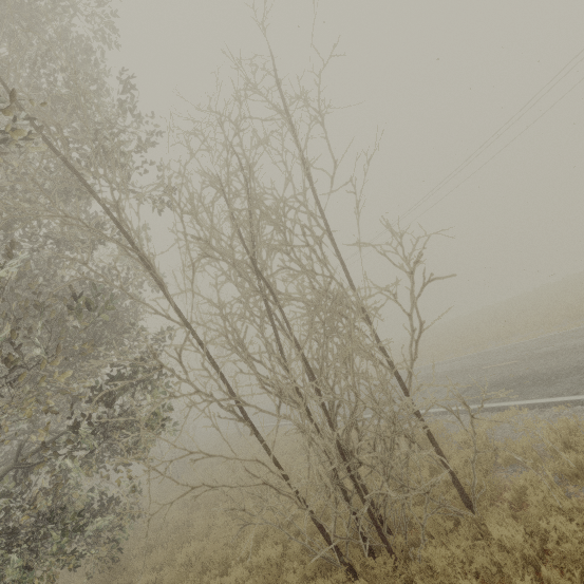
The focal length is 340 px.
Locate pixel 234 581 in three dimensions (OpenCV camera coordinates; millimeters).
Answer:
(-1222, 6104, 7103)

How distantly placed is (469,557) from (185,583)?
6137 mm

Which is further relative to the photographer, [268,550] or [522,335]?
[522,335]

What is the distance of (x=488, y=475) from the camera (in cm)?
725

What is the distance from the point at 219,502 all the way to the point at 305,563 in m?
6.84

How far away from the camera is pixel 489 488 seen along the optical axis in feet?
20.2

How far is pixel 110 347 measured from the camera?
9427 mm

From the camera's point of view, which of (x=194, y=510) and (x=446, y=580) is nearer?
(x=446, y=580)

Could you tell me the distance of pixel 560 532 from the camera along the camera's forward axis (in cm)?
478

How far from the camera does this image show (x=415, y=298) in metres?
6.37

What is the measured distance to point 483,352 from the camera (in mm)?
17724

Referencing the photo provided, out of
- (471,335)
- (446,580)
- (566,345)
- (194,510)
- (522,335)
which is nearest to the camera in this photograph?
(446,580)

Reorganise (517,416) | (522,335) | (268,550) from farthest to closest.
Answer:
(522,335) → (517,416) → (268,550)

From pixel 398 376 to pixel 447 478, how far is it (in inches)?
112

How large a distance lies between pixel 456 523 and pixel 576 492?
199 cm

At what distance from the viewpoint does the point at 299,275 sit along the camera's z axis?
20.1 ft

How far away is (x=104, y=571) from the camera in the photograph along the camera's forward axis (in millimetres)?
9977

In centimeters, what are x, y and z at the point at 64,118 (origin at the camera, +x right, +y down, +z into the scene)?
(-381, -290, 551)
